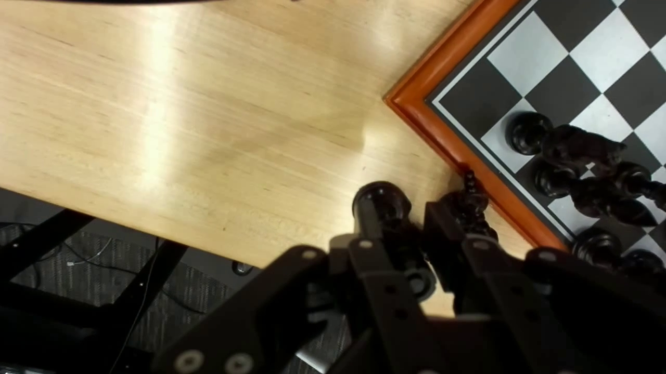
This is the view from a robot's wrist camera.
Question: Depth reading at the point at x=368, y=138?
Answer: I'd say 29.1 cm.

Question: If I'm looking through this camera, how far away is the point at x=395, y=278?
Answer: Maybe 10.1 cm.

Question: From the camera, how far is the point at x=139, y=104?
Answer: It's roughly 28.0 cm from the lens.

Question: Need the farther of the point at x=124, y=158 and the point at x=243, y=358 from the camera.
Answer: The point at x=124, y=158 is farther.

Question: Based on this photo, what's the distance between the point at x=139, y=104 and the point at x=124, y=158?
Answer: Roughly 4.4 cm.

Question: Which is closest to the camera between the point at x=533, y=348 and the point at x=332, y=252?
Answer: Closer: the point at x=533, y=348

